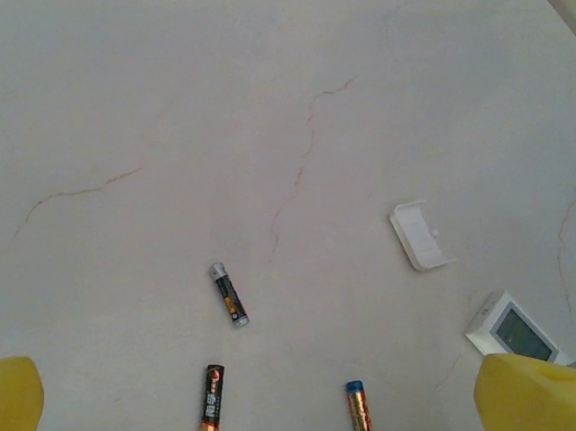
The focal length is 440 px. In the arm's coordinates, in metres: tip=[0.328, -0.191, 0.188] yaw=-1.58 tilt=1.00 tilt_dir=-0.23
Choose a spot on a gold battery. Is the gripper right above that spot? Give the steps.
Gold battery: pixel (362, 418)
Spot straight below the gripper: (158, 427)
Gap right in the picture ≈ 0.121 m
Gap up in the picture ≈ 0.006 m
Picture right, in the arm's axes = (cos(yaw), sin(yaw)) = (cos(-1.58), sin(-1.58)) = (-0.009, -1.000)
Picture up, in the arm's axes = (-sin(yaw), cos(yaw)) = (1.000, -0.009)
Move = gap right × picture right + gap up × picture up = 0.121 × (-0.009, -1.000) + 0.006 × (1.000, -0.009) = (0.005, -0.121) m
Target = tip + move = (0.328, -0.191) + (0.005, -0.121) = (0.333, -0.312) m
Length of the move = √(0.005² + (-0.121)²) = 0.121 m
Lined up (within 0.02 m)? 0.121 ≥ 0.02, so no
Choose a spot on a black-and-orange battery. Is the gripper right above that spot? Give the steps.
Black-and-orange battery: pixel (212, 405)
Spot straight below the gripper: (158, 427)
Gap right in the picture ≈ 0.028 m
Gap up in the picture ≈ 0.011 m
Picture right, in the arm's axes = (cos(yaw), sin(yaw)) = (cos(-1.58), sin(-1.58)) = (-0.009, -1.000)
Picture up, in the arm's axes = (-sin(yaw), cos(yaw)) = (1.000, -0.009)
Move = gap right × picture right + gap up × picture up = 0.028 × (-0.009, -1.000) + 0.011 × (1.000, -0.009) = (0.011, -0.028) m
Target = tip + move = (0.328, -0.191) + (0.011, -0.028) = (0.339, -0.219) m
Length of the move = √(0.011² + (-0.028)²) = 0.030 m
Lined up (within 0.02 m)? 0.030 ≥ 0.02, so no
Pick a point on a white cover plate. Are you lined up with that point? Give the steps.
White cover plate: pixel (419, 234)
Spot straight below the gripper: (158, 427)
Gap right in the picture ≈ 0.194 m
Gap up in the picture ≈ 0.144 m
Picture right, in the arm's axes = (cos(yaw), sin(yaw)) = (cos(-1.58), sin(-1.58)) = (-0.009, -1.000)
Picture up, in the arm's axes = (-sin(yaw), cos(yaw)) = (1.000, -0.009)
Move = gap right × picture right + gap up × picture up = 0.194 × (-0.009, -1.000) + 0.144 × (1.000, -0.009) = (0.142, -0.195) m
Target = tip + move = (0.328, -0.191) + (0.142, -0.195) = (0.470, -0.386) m
Length of the move = √(0.142² + (-0.195)²) = 0.241 m
Lined up (within 0.02 m)? 0.241 ≥ 0.02, so no
